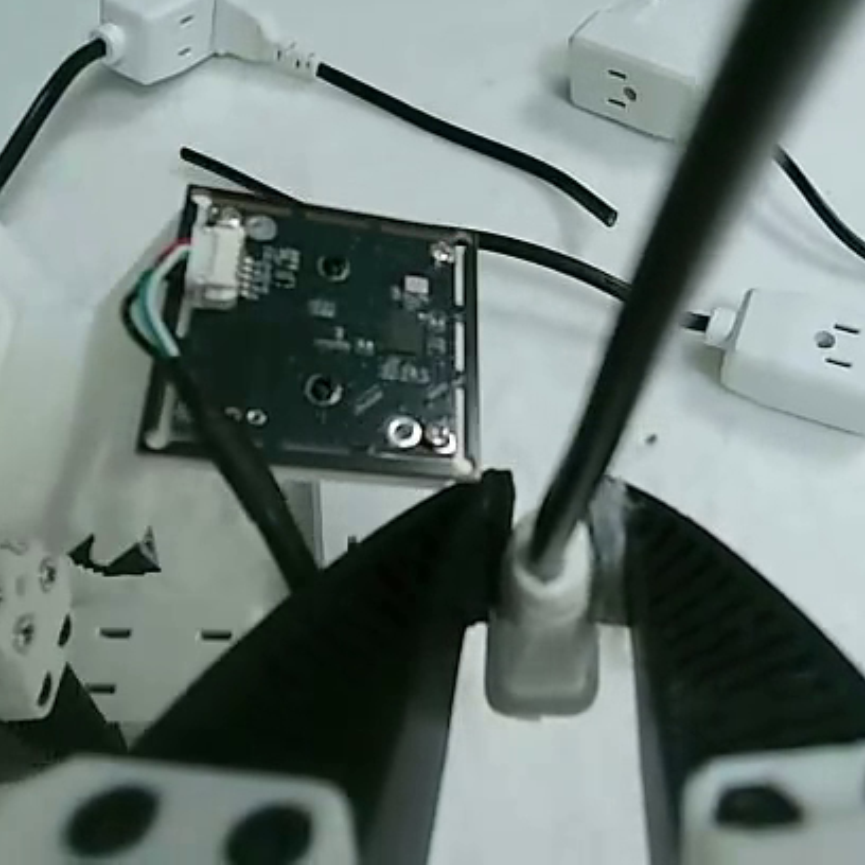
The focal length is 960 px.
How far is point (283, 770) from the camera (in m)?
0.079
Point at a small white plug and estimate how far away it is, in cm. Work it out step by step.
Location: (537, 645)
Edge pixels: (490, 616), (596, 620)
Span in the image = √((596 - 490)² + (620 - 616)²) = 106 px
Physical span ≈ 1.4 cm
Distance from the camera = focal length × physical span / span in the image = 960 × 1.4 / 106 = 12.7 cm
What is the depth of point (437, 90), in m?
0.345
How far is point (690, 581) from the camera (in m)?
0.110
